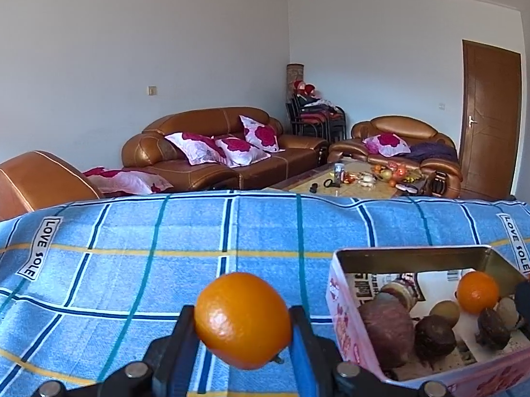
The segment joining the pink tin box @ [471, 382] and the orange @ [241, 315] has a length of 15.7 cm.
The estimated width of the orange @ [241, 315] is 3.7 cm.
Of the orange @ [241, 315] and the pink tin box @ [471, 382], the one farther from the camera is the pink tin box.
